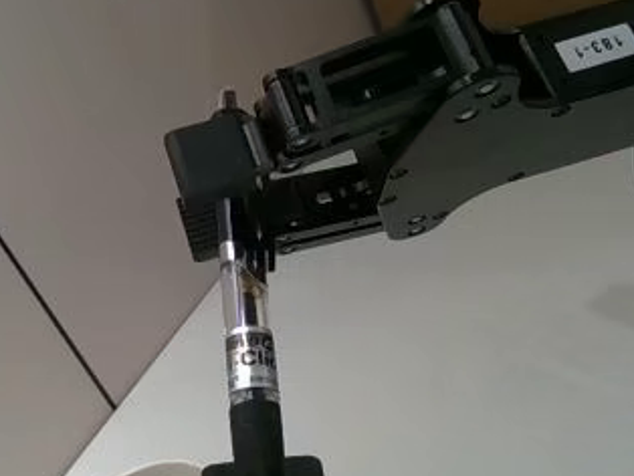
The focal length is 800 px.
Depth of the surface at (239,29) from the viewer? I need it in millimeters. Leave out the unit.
722
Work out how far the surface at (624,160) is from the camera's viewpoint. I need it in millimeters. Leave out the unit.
649
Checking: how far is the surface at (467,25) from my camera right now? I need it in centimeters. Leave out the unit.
17.3
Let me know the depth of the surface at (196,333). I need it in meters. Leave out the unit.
0.618
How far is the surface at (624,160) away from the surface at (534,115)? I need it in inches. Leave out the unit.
19.4
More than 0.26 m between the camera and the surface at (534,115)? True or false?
False
